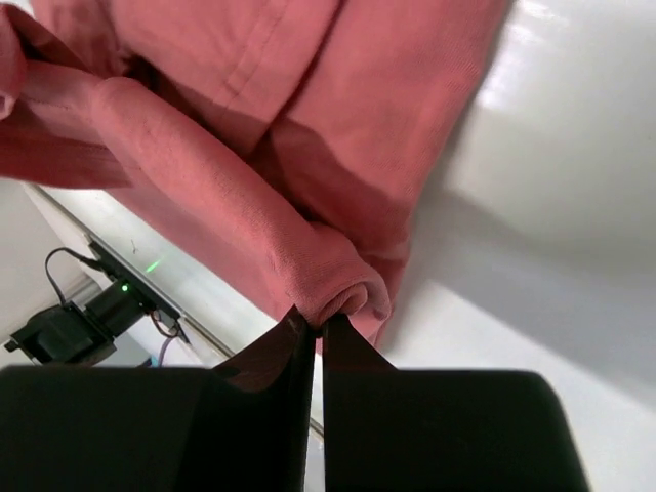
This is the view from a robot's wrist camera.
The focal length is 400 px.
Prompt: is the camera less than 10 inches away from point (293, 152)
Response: yes

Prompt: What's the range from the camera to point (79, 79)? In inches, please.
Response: Maybe 6.5 inches.

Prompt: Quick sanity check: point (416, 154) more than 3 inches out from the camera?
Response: yes

